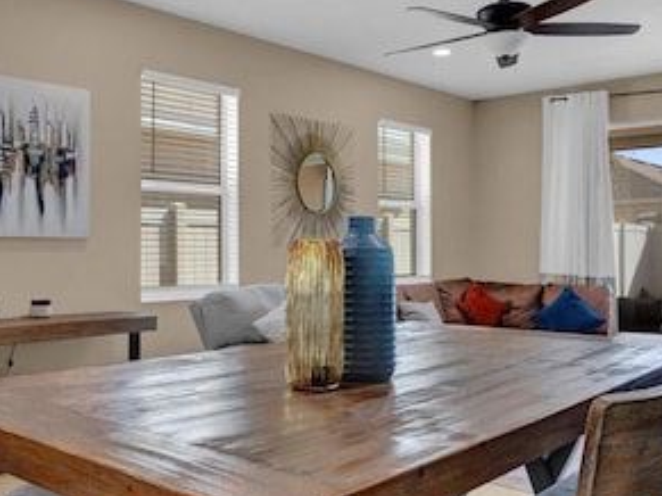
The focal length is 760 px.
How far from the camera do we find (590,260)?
6936 mm

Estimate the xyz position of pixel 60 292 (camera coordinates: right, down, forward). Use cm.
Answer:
(-153, 25, 414)

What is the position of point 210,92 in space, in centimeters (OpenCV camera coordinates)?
(-83, -105, 508)

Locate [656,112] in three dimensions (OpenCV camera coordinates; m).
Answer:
(2.72, -1.15, 6.77)

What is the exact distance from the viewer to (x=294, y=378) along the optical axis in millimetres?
1572

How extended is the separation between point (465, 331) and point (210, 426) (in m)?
1.65

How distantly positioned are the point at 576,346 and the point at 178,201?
123 inches

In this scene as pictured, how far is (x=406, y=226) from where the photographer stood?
22.8 ft

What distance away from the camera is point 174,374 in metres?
1.75

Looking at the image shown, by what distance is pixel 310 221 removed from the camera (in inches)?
227

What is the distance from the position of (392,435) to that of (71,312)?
338 centimetres

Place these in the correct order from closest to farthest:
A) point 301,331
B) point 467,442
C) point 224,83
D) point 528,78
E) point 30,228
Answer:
point 467,442, point 301,331, point 30,228, point 224,83, point 528,78

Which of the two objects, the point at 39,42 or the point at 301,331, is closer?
the point at 301,331

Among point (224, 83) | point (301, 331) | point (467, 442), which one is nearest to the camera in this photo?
point (467, 442)

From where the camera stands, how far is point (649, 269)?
274 inches

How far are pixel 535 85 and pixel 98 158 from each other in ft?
14.4

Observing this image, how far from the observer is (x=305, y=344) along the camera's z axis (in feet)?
5.07

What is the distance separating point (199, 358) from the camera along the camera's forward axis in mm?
2008

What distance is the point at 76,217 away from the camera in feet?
13.7

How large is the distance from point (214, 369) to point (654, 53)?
5302mm

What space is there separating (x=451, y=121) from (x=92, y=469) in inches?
268
